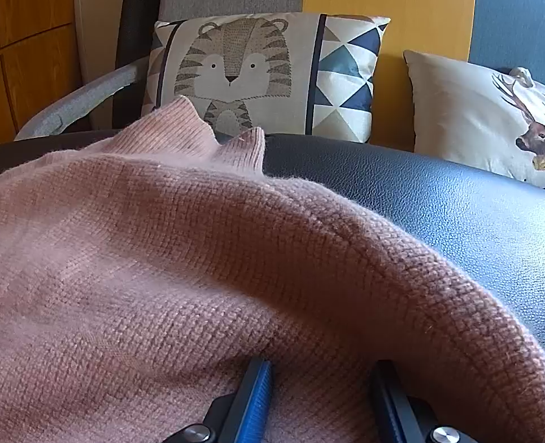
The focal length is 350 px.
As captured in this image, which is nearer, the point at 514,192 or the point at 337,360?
the point at 337,360

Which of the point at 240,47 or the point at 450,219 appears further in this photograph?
the point at 240,47

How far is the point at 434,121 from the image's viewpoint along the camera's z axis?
0.582m

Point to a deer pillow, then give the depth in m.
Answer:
(516, 130), 0.521 m

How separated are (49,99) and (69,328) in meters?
1.290

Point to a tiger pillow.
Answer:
(239, 69)

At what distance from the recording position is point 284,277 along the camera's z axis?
5.06 inches

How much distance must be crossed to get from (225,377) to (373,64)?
0.684 metres

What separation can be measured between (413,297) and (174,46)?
0.761 meters

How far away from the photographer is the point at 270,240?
13.2 cm

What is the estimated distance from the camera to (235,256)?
0.139 metres

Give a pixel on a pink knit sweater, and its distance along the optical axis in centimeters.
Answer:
(103, 306), 13.0 centimeters

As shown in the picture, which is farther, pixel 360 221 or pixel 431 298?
pixel 360 221

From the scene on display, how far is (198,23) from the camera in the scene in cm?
67.6

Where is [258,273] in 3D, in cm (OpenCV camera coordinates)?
(-0.5, 2.0, 13.3)

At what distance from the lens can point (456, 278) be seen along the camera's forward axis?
9.7cm

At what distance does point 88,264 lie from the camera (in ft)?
0.507

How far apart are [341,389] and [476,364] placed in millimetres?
48

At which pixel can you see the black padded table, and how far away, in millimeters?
(527, 233), 197 millimeters

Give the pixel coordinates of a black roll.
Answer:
(143, 17)

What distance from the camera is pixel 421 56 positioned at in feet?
1.992

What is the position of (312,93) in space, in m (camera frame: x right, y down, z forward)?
(0.069, -0.246, 0.628)
